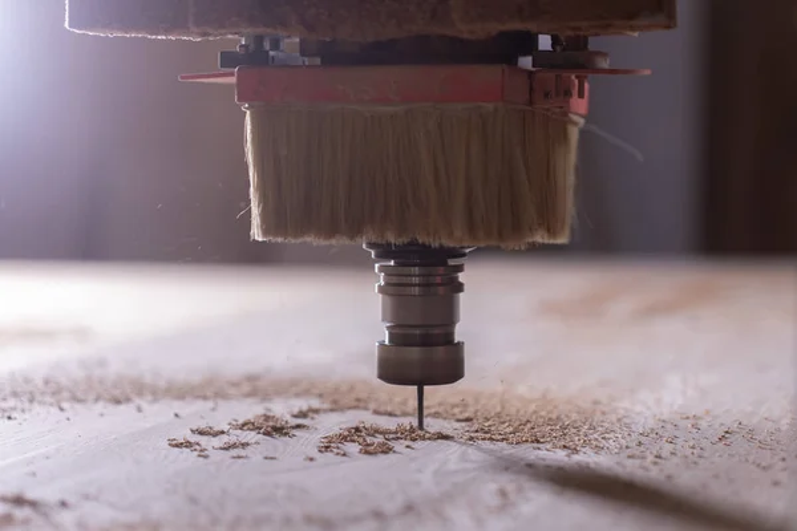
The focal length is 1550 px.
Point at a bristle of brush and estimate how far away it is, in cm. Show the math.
Position in the image: (411, 174)
Edges: (251, 171), (573, 177)
Size in pixels = √((573 − 251)² + (177 − 171)²) = 322 px
Actual size ≈ 18.0 cm
Distance from the camera = focal length × actual size / size in pixels = 1550 × 18.0 / 322 = 86.6 cm
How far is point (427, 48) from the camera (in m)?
0.870
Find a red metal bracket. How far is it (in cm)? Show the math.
Position in the image: (415, 85)
Edges: (179, 77), (646, 73)
Size in pixels = √((646 − 179)² + (77 − 73)²) = 467 px
Actual size ≈ 25.9 cm
Distance from the camera = focal length × actual size / size in pixels = 1550 × 25.9 / 467 = 86.0 cm
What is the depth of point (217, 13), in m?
0.873
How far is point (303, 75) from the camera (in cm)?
86.3
